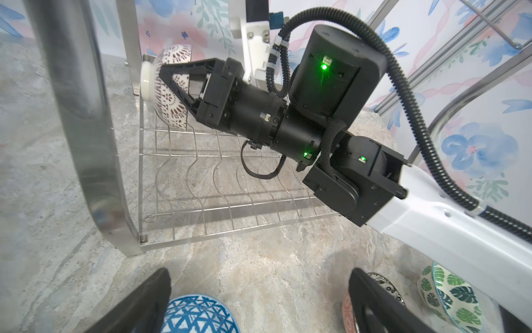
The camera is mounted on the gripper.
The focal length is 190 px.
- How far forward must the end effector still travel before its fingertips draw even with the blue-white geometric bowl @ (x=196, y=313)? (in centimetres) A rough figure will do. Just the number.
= 7
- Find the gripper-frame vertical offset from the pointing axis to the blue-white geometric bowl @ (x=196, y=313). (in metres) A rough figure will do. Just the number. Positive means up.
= -0.15
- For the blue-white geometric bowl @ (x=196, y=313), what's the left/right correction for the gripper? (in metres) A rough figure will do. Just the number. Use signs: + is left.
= +0.08
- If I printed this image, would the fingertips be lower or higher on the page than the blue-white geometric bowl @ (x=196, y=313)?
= higher
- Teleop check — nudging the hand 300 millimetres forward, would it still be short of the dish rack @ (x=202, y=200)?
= no
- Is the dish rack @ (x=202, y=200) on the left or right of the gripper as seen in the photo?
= left
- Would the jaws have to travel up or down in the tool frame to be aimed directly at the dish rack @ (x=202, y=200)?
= down
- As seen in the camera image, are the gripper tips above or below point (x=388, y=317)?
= above
